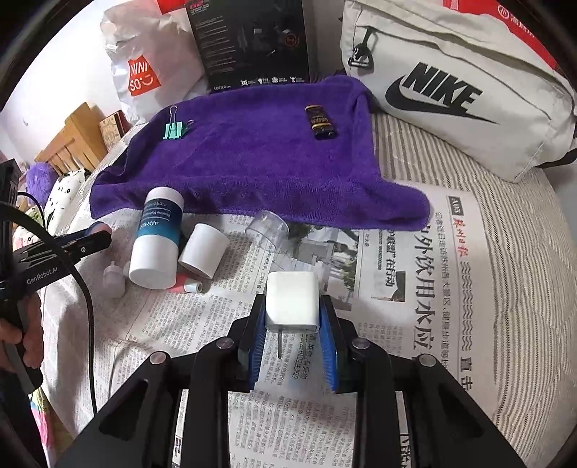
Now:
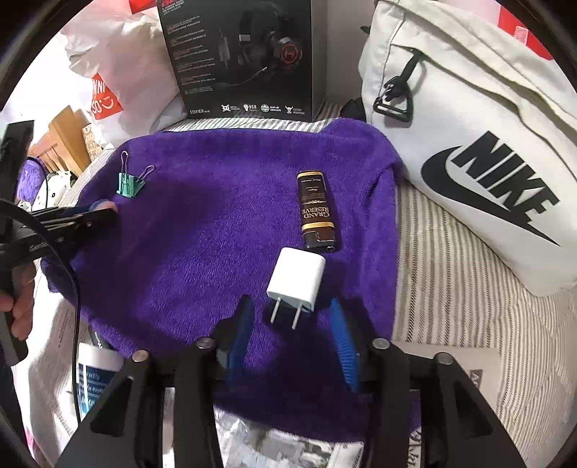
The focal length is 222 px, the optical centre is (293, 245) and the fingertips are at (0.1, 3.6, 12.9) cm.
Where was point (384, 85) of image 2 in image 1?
[353, 50]
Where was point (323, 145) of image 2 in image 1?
[320, 89]
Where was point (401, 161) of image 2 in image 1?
[371, 93]
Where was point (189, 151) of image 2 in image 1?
[226, 104]
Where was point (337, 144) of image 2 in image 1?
[329, 87]
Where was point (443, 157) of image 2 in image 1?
[397, 84]
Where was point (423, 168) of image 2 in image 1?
[386, 95]
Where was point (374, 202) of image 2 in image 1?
[356, 115]
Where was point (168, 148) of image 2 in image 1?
[208, 104]
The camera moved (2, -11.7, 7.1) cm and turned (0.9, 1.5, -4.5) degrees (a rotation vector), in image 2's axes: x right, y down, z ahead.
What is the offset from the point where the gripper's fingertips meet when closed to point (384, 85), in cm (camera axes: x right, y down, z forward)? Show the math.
In image 1: (353, 50)
Lens distortion: too large to triangulate
Depth ≈ 13.1 cm
Right of the camera ≈ 7.2 cm
Down from the camera ≈ -12.6 cm
Offset = (right, down, depth) - fingertips = (7.2, -12.6, 13.1) - (0.1, 3.6, 12.9) = (7.1, -16.2, 0.2) cm
Between the fingers? no
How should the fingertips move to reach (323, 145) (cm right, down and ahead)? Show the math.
In image 1: (320, 89)
Lens distortion: too large to triangulate
Depth ≈ 18.1 cm
Right of the camera ≈ 2.7 cm
Down from the camera ≈ -8.7 cm
Offset = (right, down, depth) - fingertips = (2.7, -8.7, 18.1) - (0.1, 3.6, 12.9) = (2.6, -12.3, 5.2) cm
Between the fingers? no
